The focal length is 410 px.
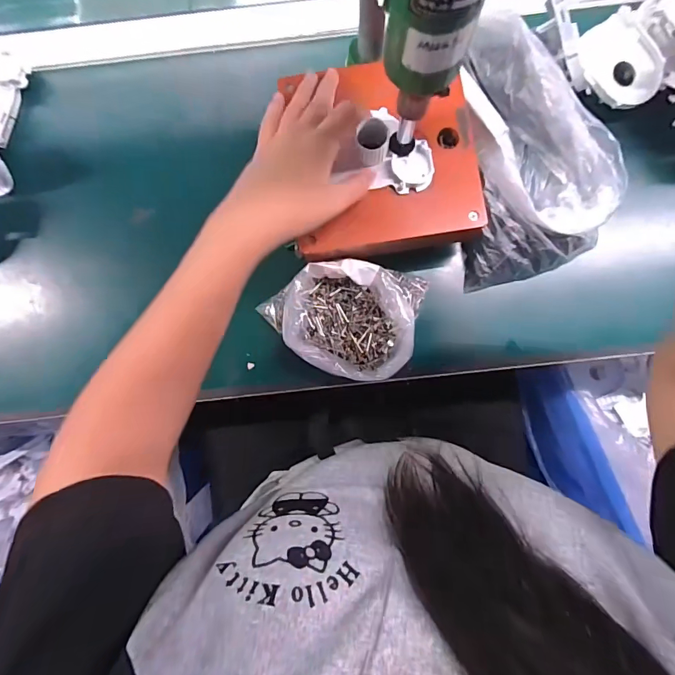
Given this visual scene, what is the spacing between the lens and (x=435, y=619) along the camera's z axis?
0.227 m

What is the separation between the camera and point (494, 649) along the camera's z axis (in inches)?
7.89

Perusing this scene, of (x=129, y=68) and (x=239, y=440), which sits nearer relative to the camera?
(x=129, y=68)

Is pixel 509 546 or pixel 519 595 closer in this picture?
pixel 519 595

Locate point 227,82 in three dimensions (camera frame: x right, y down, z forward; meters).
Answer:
(-0.109, -0.256, 0.400)

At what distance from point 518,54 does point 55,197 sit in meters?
0.468

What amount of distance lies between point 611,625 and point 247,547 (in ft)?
0.654

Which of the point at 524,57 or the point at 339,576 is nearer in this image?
the point at 339,576

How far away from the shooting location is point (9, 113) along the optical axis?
404 mm

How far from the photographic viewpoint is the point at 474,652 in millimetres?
205

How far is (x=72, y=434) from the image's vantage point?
0.278 metres

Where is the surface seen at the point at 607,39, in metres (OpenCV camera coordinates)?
(0.259, -0.285, 0.368)

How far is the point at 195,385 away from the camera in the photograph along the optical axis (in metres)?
0.309

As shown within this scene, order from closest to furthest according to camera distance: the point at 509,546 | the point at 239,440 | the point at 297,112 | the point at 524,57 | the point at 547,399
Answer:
the point at 509,546 < the point at 297,112 < the point at 524,57 < the point at 239,440 < the point at 547,399

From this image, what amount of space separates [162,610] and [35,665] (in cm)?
5.5

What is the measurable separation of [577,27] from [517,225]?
0.215 m

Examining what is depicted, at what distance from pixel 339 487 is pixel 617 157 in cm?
37.1

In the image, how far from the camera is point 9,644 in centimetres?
20.2

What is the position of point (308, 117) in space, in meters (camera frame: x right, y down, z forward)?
(-0.020, -0.160, 0.290)

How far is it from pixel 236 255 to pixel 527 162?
30.2 cm

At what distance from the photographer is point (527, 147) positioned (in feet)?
1.257

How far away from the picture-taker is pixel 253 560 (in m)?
0.260

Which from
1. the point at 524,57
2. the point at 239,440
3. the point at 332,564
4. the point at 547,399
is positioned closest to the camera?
the point at 332,564
